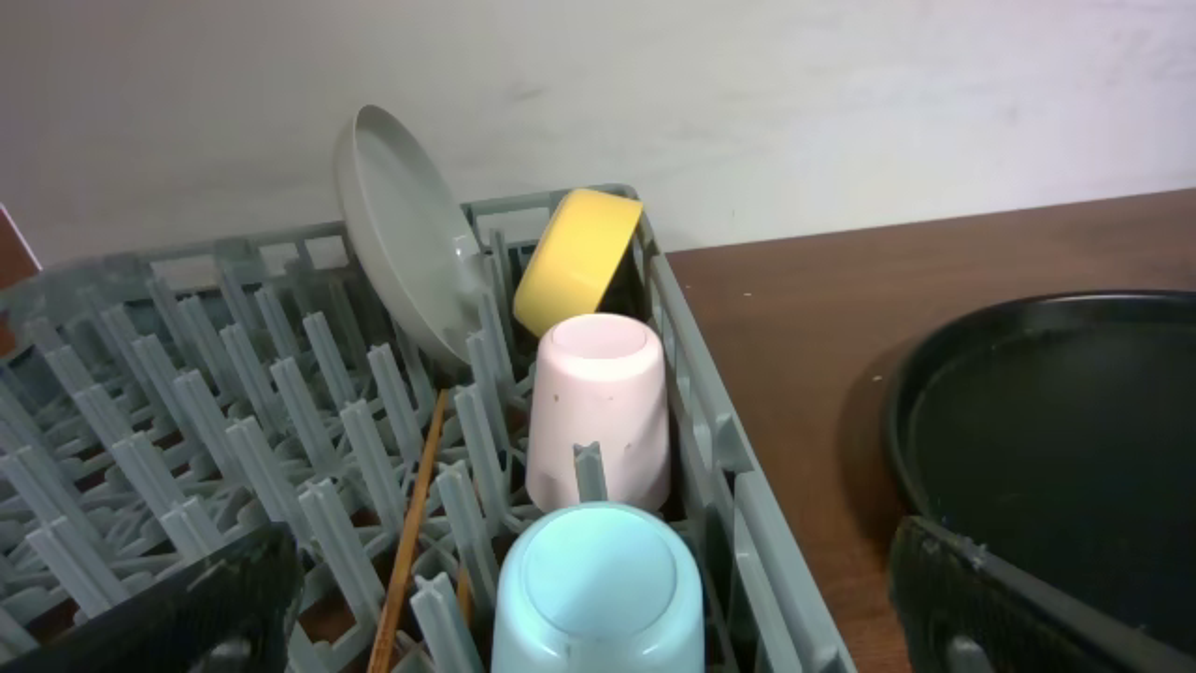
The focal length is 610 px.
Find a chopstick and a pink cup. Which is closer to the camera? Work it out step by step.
Chopstick: pixel (404, 558), depth ≈ 29.1 cm
Pink cup: pixel (600, 402), depth ≈ 26.2 cm
Comparison: 26.2 < 29.1
Closer to the camera: pink cup
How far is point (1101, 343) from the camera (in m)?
0.40
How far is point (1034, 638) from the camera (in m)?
0.07
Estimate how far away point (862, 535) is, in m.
0.30
